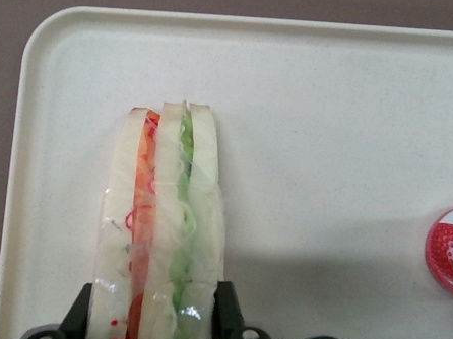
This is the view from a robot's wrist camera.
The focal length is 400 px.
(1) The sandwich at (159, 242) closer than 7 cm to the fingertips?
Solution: Yes.
